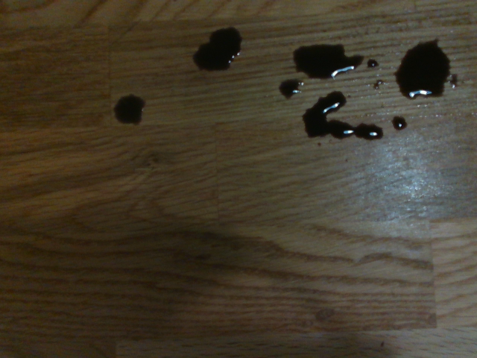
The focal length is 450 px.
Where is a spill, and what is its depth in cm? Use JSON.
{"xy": [214, 55], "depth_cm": 23.2}
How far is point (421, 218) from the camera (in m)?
0.23
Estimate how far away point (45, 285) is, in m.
0.23
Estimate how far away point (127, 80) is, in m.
0.23
